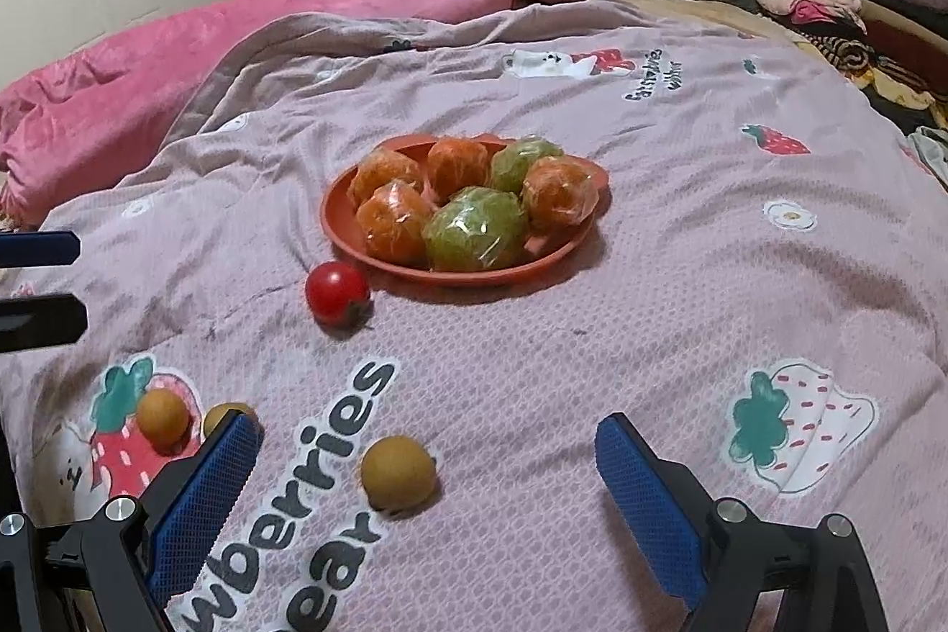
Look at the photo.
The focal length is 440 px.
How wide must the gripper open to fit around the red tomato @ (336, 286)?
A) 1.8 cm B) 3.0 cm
B
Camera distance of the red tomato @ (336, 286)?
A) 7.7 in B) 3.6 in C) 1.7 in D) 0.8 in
A
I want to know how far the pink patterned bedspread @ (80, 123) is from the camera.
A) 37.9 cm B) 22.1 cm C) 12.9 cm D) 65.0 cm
A
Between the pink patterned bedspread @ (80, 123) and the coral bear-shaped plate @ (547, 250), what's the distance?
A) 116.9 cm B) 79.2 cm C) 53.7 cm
C
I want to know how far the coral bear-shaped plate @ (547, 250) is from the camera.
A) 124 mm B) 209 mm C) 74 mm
B
